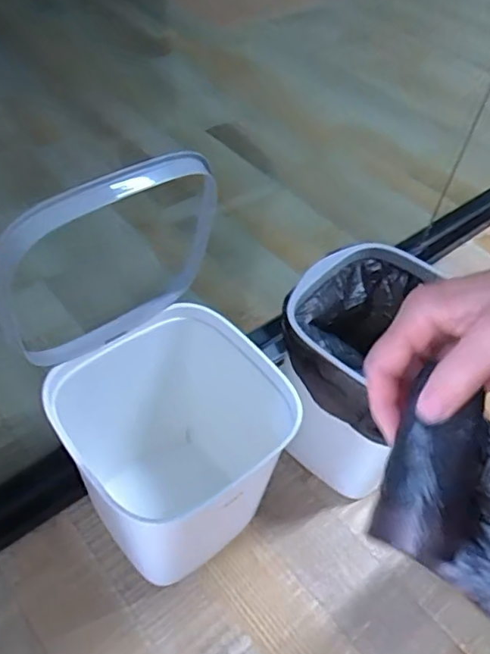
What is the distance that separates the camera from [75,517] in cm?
74.3

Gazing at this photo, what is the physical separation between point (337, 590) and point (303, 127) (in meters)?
1.38

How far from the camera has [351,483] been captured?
0.78 m

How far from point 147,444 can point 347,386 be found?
0.35m

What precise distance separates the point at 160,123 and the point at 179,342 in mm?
883

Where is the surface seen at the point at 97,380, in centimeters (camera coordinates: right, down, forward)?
(-21.0, 7.7, 77.9)

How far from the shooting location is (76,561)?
0.71 m

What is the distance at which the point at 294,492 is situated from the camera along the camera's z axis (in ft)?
2.63

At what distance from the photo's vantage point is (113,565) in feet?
2.32

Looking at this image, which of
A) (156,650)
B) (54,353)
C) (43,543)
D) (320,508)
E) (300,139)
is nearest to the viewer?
(54,353)

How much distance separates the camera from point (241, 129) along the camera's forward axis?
1.58m

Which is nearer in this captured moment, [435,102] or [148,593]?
[148,593]

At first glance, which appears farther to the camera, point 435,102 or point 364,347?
point 435,102

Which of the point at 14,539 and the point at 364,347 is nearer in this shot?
the point at 14,539

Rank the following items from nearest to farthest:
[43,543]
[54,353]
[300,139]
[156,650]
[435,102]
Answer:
1. [54,353]
2. [156,650]
3. [43,543]
4. [300,139]
5. [435,102]

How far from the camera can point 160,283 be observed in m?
1.16

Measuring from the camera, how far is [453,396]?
283 millimetres

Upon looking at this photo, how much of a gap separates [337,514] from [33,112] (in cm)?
135.4

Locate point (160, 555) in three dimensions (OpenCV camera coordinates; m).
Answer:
(-0.108, 0.293, 0.699)

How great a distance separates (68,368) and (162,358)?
0.26m

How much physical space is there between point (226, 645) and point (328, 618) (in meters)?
0.14

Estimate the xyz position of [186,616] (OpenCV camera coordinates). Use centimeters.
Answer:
(-7.3, 36.0, 67.8)

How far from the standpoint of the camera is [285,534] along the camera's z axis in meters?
0.77
